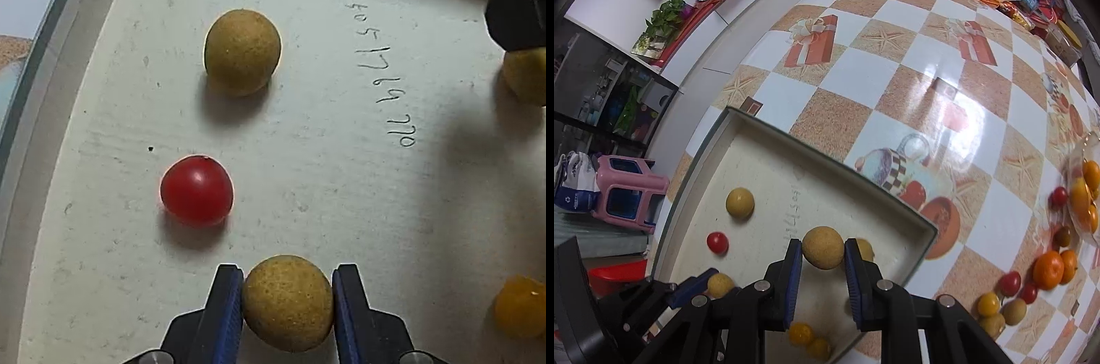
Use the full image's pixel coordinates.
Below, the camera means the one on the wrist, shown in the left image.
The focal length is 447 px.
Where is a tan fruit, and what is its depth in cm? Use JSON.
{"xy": [286, 303], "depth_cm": 11.3}
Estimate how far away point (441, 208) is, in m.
0.148
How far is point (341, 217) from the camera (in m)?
0.145
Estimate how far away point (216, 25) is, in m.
0.135
